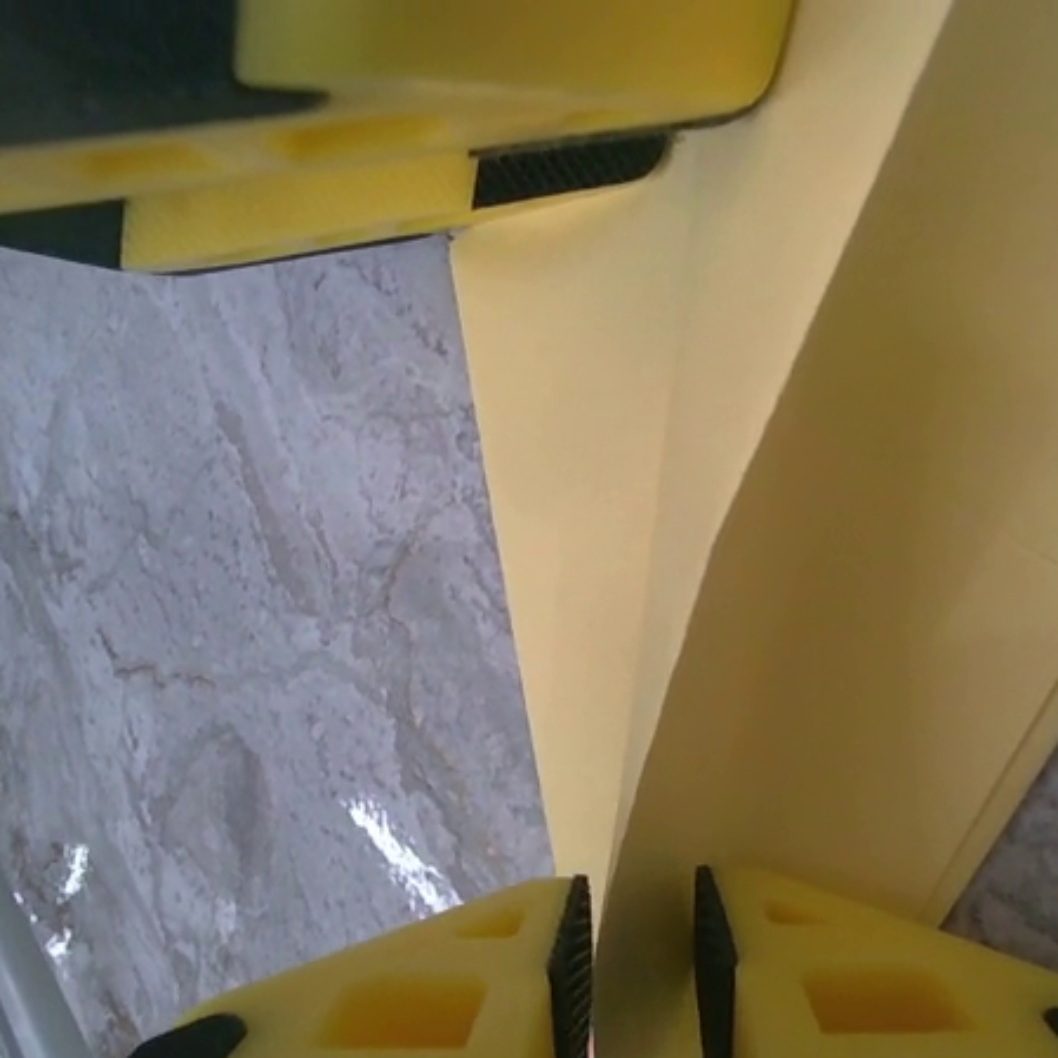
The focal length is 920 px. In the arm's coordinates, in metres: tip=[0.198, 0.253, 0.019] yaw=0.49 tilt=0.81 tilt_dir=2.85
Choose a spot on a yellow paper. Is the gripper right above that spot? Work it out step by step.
Yellow paper: pixel (957, 359)
Where the gripper would land: (645, 914)
Error right in the picture: about 0.035 m
Error up in the picture: about 0.051 m
Picture right, in the arm's axes = (cos(yaw), sin(yaw)) = (cos(0.49), sin(0.49)) = (0.882, 0.471)
Picture up, in the arm's axes = (-sin(yaw), cos(yaw)) = (-0.471, 0.882)
Move = error right * picture right + error up * picture up = 0.035 * (0.882, 0.471) + 0.051 * (-0.471, 0.882) = (0.007, 0.061) m
New position = tip + move = (0.198, 0.253) + (0.007, 0.061) = (0.205, 0.314) m
Length of the move = sqrt(0.007^2 + 0.061^2) = 0.061 m
Lined up (within 0.02 m)? 0.061 >= 0.02, so no
